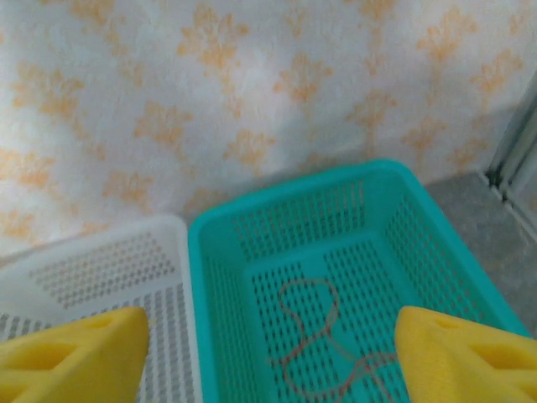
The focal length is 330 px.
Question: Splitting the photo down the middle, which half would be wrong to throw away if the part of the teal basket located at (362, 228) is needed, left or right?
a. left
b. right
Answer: b. right

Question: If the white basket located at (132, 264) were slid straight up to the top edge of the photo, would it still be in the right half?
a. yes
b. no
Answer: b. no

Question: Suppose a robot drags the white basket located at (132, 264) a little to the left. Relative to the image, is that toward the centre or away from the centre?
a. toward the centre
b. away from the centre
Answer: b. away from the centre

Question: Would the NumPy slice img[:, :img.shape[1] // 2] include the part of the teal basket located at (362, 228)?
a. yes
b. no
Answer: b. no

